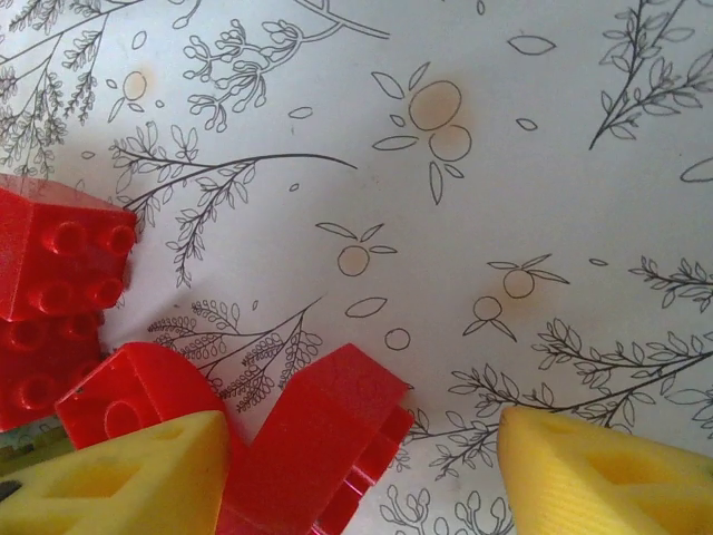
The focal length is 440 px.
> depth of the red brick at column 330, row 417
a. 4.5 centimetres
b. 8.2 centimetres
b.
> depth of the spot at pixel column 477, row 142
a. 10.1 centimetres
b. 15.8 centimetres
a.
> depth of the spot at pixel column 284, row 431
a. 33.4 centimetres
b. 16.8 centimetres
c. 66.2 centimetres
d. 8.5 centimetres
d.
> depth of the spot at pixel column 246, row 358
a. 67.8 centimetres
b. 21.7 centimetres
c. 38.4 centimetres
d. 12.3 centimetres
d.
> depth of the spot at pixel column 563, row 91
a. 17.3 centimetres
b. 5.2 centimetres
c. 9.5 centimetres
c.
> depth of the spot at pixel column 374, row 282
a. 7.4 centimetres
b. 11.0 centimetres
b.
